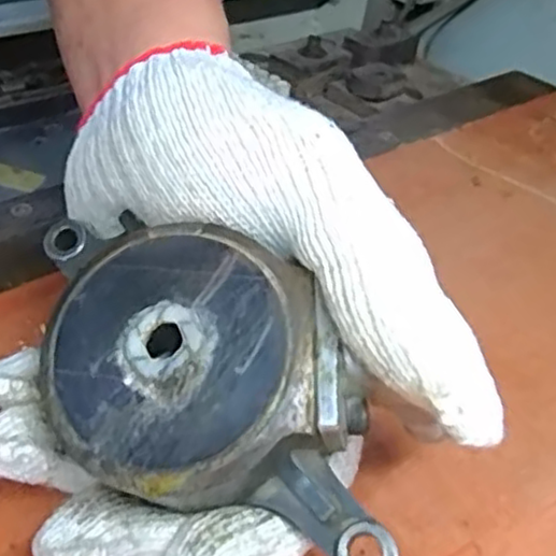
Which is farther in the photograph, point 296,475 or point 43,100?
point 43,100

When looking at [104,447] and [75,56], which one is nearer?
[104,447]

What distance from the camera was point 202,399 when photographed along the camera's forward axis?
0.169 meters

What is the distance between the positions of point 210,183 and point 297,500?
0.080m

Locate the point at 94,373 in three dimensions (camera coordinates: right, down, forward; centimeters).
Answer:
(-4.4, 2.3, 17.5)

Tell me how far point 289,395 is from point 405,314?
31 millimetres

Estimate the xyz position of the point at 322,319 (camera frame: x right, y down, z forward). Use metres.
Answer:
(0.010, 0.010, 0.176)

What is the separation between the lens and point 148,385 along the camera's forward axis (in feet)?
0.563

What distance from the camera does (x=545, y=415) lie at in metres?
0.268

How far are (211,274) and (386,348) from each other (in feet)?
0.150

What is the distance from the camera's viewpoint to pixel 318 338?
0.175 m

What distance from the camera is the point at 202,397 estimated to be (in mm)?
169

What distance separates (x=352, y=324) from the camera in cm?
16.7

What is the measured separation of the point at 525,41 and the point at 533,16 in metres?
0.025

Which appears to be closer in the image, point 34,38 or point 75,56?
point 75,56

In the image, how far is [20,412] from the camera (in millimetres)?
189

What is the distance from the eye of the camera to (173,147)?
0.188m

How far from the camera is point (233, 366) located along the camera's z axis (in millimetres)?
171

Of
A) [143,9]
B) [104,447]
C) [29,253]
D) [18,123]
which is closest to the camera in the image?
[104,447]

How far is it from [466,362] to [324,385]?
0.031m

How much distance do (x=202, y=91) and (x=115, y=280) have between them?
0.180ft

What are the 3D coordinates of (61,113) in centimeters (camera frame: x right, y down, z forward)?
(-13.8, -10.5, 45.1)

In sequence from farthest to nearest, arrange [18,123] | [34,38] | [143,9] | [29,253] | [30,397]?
[34,38]
[18,123]
[29,253]
[143,9]
[30,397]
